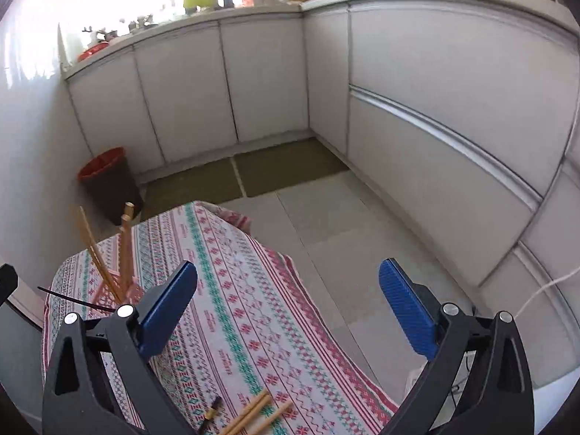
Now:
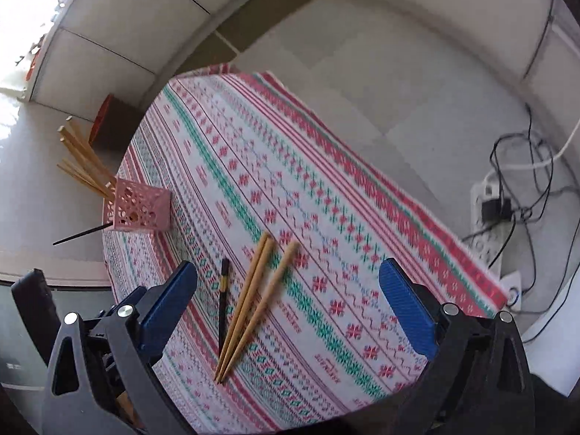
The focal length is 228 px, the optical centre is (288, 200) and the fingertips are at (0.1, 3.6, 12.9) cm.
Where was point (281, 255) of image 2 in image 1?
[275, 409]
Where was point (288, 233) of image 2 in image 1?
[285, 395]
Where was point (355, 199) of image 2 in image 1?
[342, 383]
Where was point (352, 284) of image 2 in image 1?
[327, 432]
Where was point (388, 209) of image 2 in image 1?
[361, 390]
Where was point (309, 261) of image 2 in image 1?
[297, 416]
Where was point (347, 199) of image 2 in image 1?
[337, 382]
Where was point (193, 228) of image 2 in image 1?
[186, 359]
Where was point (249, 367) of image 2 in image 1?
out of view
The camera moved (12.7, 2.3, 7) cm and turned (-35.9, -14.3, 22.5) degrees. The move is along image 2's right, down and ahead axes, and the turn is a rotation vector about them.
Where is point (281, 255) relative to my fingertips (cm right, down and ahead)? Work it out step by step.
Match in image 1: (275, 409)
Lens distortion: too large to triangulate
Depth ≈ 22.8 cm
Right of the camera ≈ -0.7 cm
Down from the camera ≈ 5.7 cm
Offset = (right, down, depth) - fingertips = (-0.7, 5.7, 22.8) - (0.1, 3.6, 12.9) = (-0.8, 2.1, 9.9) cm
Between the fingers? no
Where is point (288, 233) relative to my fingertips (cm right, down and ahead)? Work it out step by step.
Match in image 1: (285, 395)
Lens distortion: too large to triangulate
Depth ≈ 22.8 cm
Right of the camera = (x - centre x) · depth / focal length = (288 - 288) · 22.8 / 228 = 0.0 cm
Down from the camera = (y - centre y) · depth / focal length = (233 - 200) · 22.8 / 228 = 3.3 cm
Offset = (right, down, depth) - fingertips = (0.0, 3.3, 22.8) - (0.1, 3.6, 12.9) = (-0.1, -0.3, 9.9) cm
Between the fingers? no
